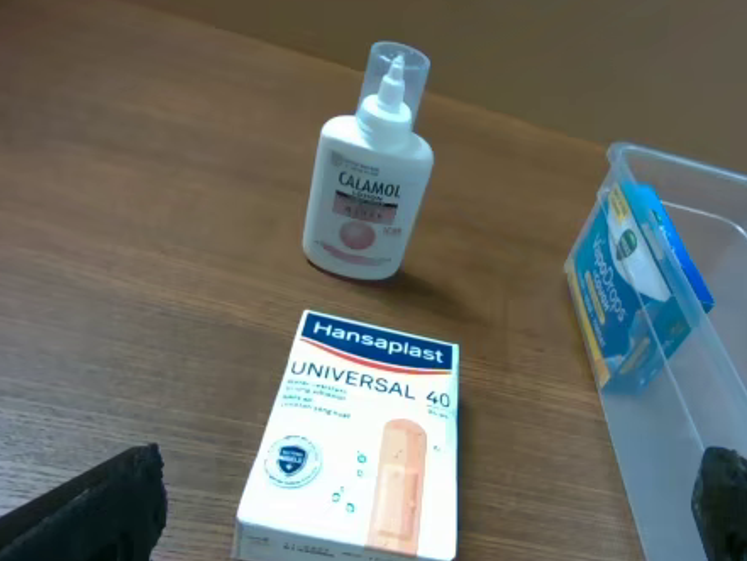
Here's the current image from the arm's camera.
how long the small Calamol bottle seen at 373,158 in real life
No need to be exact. 137mm
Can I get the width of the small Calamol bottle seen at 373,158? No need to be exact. 61mm
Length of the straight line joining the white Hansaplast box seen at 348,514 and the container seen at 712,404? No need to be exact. 161mm
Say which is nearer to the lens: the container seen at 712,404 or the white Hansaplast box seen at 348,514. the white Hansaplast box
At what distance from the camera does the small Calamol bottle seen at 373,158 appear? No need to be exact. 287mm
